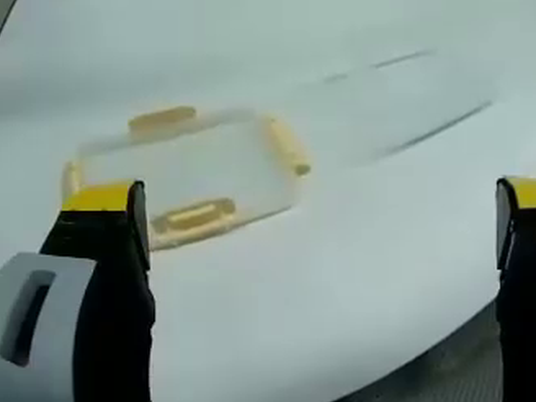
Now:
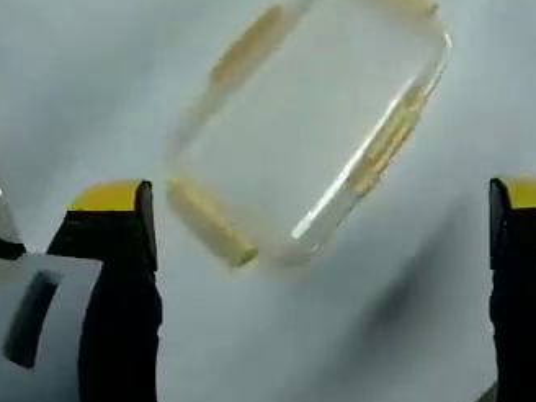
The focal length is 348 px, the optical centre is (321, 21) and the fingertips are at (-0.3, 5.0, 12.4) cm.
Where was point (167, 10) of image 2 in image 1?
[139, 72]
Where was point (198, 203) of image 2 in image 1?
[76, 183]
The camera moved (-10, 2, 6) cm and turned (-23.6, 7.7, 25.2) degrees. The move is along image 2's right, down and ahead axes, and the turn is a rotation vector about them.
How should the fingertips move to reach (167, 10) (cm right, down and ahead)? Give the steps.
In image 1: (139, 72)
Lens distortion: too large to triangulate
Depth by eye ≈ 25.4 cm
Right of the camera ≈ -12.1 cm
Down from the camera ≈ -0.9 cm
Offset = (right, down, depth) − fingertips = (-12.1, -0.9, 25.4) − (-0.3, 5.0, 12.4) = (-11.8, -5.9, 13.0) cm
Is that point where the fingertips would close? no
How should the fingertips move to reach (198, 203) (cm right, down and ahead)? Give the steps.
In image 1: (76, 183)
Lens distortion: too large to triangulate
Depth by eye ≈ 17.3 cm
Right of the camera ≈ -7.1 cm
Down from the camera ≈ 10.6 cm
Offset = (right, down, depth) − fingertips = (-7.1, 10.6, 17.3) − (-0.3, 5.0, 12.4) = (-6.8, 5.6, 4.9) cm
Is that point where the fingertips would close? no
